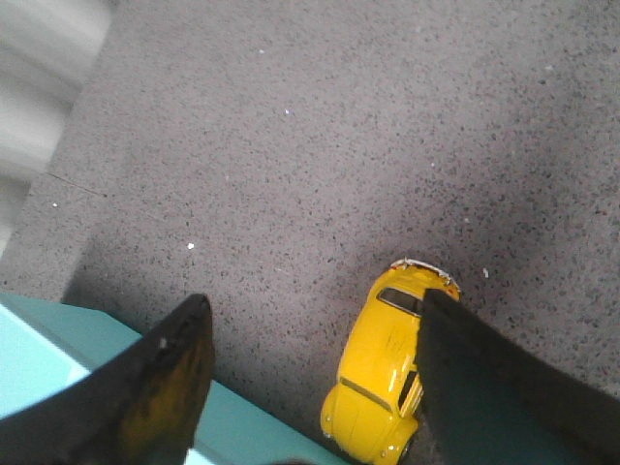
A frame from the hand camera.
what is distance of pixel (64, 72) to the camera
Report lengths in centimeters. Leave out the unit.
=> 49.6
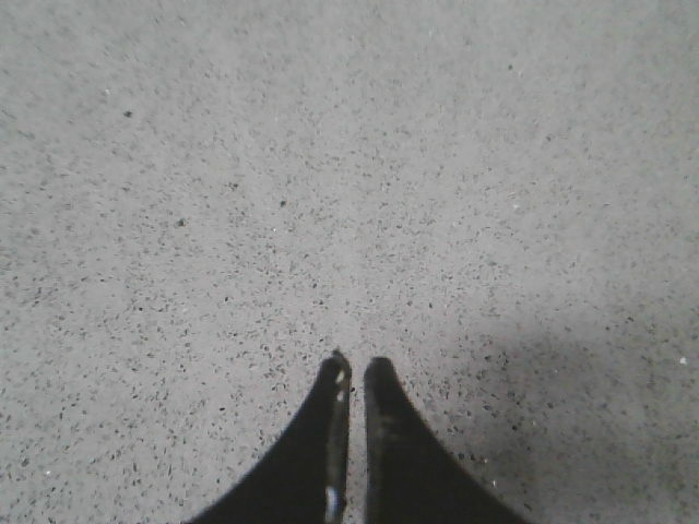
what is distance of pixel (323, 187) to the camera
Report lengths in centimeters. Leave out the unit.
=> 32.9
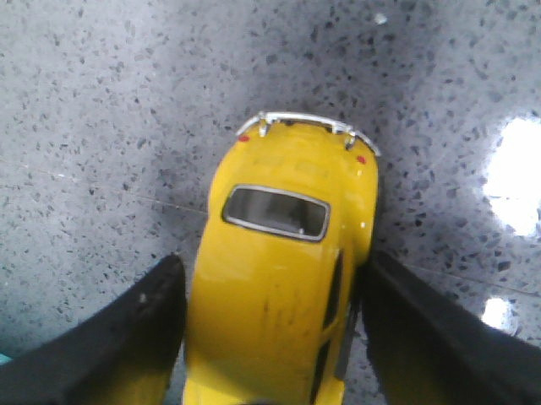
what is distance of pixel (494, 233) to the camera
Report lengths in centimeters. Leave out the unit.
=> 11.2
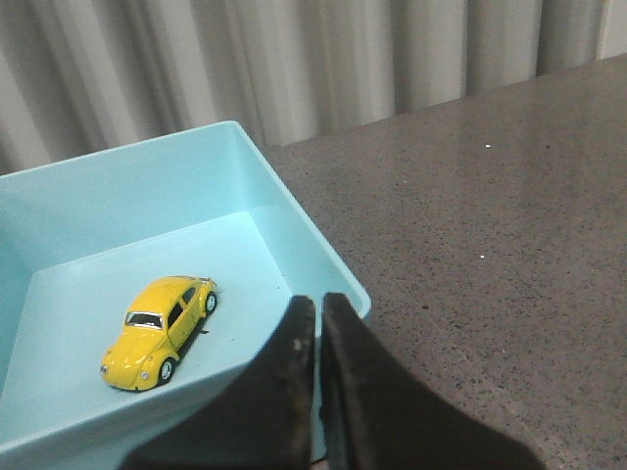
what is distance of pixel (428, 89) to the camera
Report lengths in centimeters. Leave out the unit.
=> 73.0
